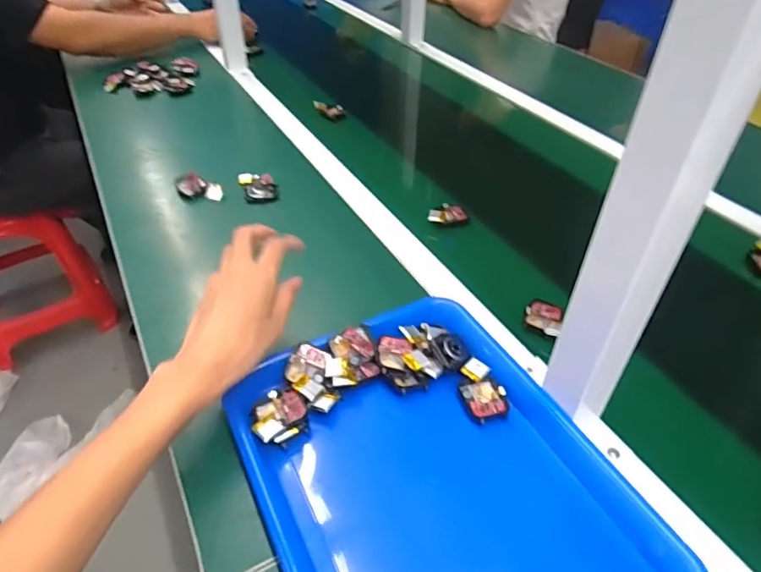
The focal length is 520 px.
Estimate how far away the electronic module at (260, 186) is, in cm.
75.3
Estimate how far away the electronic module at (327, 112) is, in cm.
95.0
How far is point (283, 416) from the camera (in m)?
0.436
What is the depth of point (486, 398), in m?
0.468
